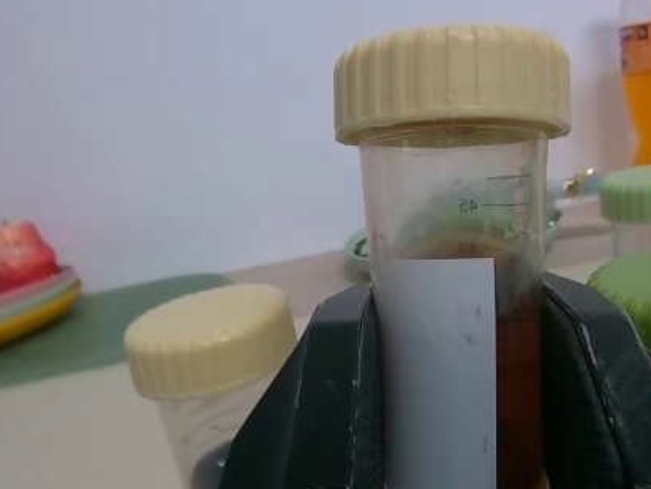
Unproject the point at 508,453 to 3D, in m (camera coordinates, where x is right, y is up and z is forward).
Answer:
(0.024, -0.028, 0.080)

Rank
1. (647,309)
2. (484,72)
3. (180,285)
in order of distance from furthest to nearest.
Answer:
1. (180,285)
2. (647,309)
3. (484,72)

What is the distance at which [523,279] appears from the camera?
8.1cm

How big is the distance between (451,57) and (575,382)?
4.0 centimetres

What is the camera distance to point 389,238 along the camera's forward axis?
0.084m

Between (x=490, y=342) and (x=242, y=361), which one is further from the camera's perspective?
(x=242, y=361)

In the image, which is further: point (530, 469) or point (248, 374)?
point (248, 374)

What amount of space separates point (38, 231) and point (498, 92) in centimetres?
62.4

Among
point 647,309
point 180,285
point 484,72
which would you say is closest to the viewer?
point 484,72

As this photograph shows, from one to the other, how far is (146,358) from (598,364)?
0.274ft

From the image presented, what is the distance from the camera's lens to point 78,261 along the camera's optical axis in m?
0.655

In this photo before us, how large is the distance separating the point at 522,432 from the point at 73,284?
0.564m

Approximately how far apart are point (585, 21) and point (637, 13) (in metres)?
0.069

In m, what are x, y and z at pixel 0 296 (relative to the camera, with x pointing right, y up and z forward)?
(-0.256, -0.041, 0.522)

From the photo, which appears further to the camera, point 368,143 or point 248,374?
point 248,374

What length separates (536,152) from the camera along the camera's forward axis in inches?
3.17

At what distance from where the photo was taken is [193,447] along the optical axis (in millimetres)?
123

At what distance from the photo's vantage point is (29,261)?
589mm

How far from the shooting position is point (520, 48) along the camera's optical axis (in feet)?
0.239

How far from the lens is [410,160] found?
80mm

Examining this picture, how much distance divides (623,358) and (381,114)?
41mm

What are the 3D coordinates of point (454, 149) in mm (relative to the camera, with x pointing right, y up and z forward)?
(16, 12, 78)

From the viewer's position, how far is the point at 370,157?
0.279 feet
